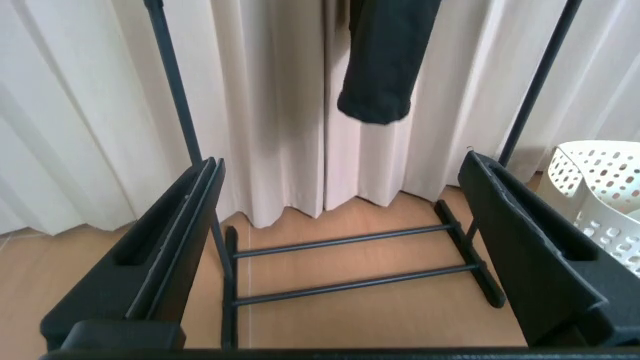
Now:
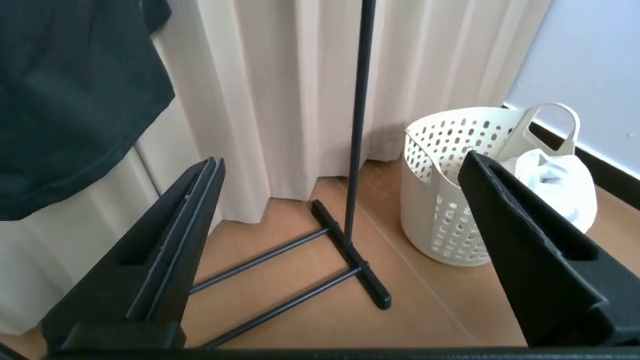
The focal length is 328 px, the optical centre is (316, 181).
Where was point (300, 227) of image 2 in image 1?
[422, 219]
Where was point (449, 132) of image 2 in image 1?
[596, 162]
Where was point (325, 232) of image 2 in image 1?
[446, 228]
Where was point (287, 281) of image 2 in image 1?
[406, 259]
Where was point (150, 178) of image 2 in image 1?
[322, 145]
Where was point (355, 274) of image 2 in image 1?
[470, 269]
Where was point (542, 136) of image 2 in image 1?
out of view
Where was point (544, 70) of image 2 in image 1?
out of view
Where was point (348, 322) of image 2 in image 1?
[459, 307]
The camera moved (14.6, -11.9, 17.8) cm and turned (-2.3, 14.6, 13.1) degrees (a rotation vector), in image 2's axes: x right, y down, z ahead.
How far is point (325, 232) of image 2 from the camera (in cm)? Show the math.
Match in image 1: (446, 228)
Lens distortion: small
Corrected for the turn = (446, 228) rotated by (2.3, -14.6, -13.1) degrees = (362, 193)
Shift in y = 193 − 232 = -39 px
Pixels from centre = 193 − 181 = 12 px
Depth = (focal length × move down − pixels from centre × move ahead) / shift = (328 × (-11.9) − 12 × 17.8) / (-39) = (-3903.2 − 213.6) / (-39) = -4116.8 / (-39) = 105.6 cm
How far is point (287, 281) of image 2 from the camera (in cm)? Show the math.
Match in image 1: (406, 259)
Lens distortion: small
Corrected for the turn = (406, 259) rotated by (2.3, -14.6, -13.1) degrees = (334, 230)
Shift in y = 230 − 281 = -51 px
Pixels from centre = 230 − 181 = 49 px
Depth = (focal length × move down − pixels from centre × move ahead) / shift = (328 × (-11.9) − 49 × 17.8) / (-51) = (-3903.2 − 872.2) / (-51) = -4775.4 / (-51) = 93.6 cm
